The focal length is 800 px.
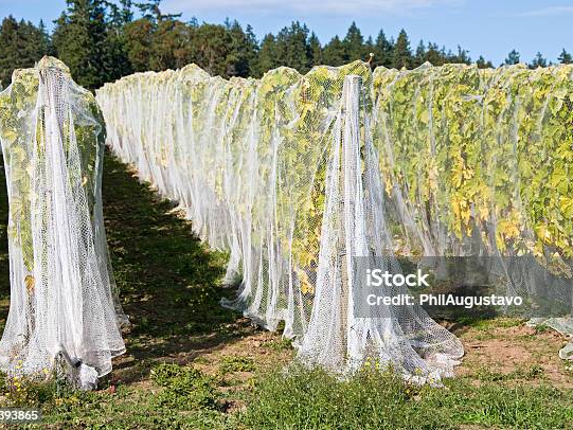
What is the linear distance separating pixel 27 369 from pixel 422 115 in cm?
473

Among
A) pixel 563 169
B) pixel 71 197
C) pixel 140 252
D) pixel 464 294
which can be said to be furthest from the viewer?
pixel 140 252

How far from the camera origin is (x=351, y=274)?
5.29 metres

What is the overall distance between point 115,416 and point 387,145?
5106 mm

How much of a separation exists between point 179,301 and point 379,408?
12.1ft

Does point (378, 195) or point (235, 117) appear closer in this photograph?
point (378, 195)

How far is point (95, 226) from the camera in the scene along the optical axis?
6.19 m

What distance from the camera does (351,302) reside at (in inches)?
208

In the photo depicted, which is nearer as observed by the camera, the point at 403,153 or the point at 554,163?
the point at 554,163

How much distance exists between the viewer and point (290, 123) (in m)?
5.98

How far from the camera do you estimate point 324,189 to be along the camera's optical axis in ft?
18.7

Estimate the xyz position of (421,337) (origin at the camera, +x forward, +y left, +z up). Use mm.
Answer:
(5681, -959, -872)

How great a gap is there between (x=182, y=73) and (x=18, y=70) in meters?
7.70

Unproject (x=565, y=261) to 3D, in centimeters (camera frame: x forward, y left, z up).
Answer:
(641, -224, -37)

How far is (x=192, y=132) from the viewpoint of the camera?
11.3 metres

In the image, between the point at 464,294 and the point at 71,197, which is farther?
the point at 464,294

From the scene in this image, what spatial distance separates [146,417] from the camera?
14.8 ft

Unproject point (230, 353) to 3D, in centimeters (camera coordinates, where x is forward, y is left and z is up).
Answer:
(596, 42, -103)

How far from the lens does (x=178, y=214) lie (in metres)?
12.5

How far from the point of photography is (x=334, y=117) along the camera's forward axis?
5.45 meters

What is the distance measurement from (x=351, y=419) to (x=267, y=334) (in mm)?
2458

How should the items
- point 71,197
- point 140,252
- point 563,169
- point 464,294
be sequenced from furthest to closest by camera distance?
point 140,252
point 464,294
point 563,169
point 71,197

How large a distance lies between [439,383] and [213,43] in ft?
168
